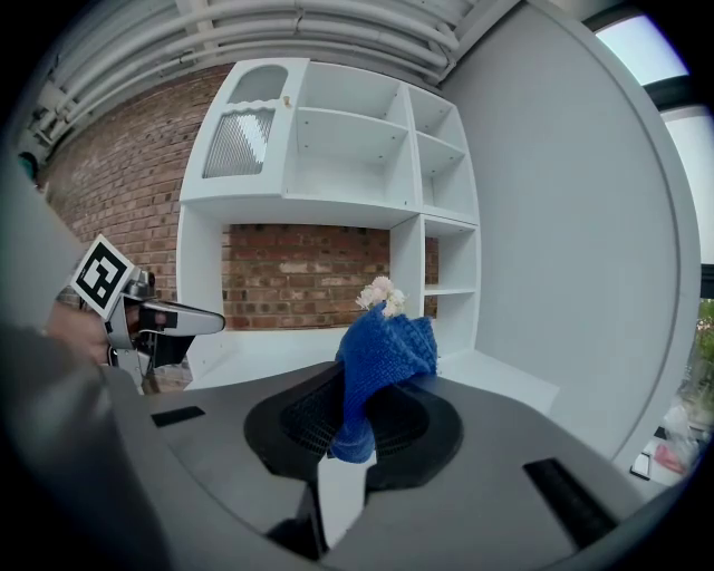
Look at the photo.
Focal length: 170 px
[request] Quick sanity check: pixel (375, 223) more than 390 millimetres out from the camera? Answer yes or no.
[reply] yes
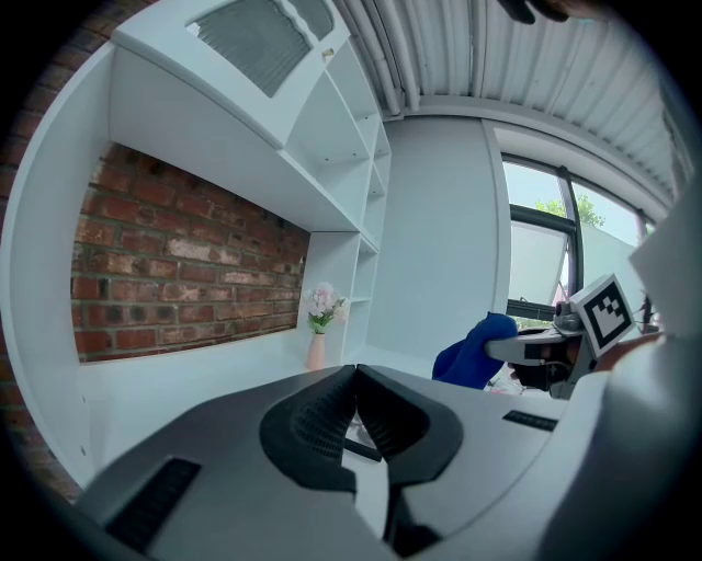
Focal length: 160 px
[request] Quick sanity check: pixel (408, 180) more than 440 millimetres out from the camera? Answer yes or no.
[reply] yes
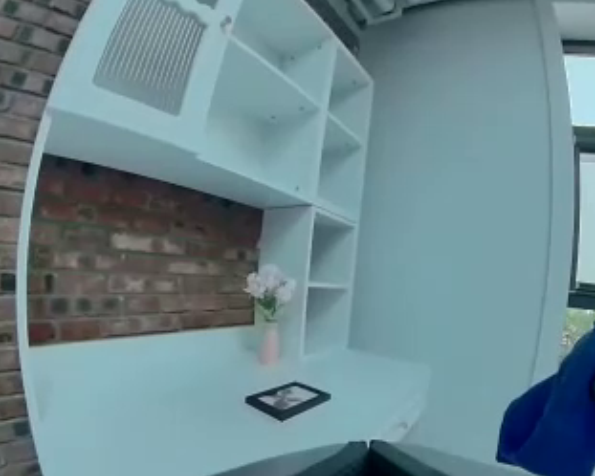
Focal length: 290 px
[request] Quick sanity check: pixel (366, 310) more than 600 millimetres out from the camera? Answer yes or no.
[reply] yes
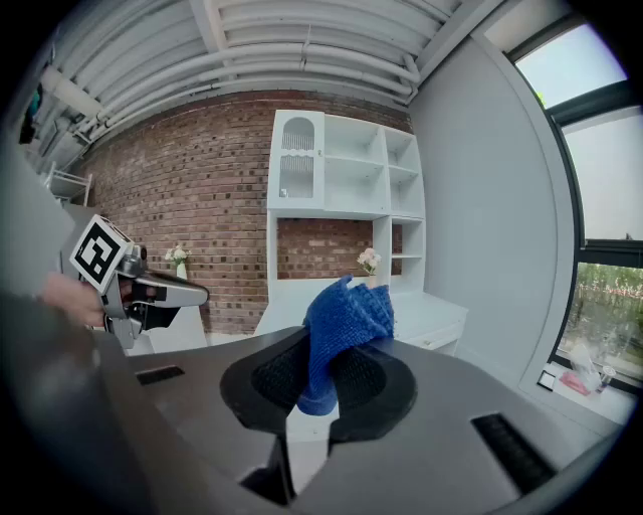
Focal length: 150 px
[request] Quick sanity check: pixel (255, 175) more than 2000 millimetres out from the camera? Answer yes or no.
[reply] no
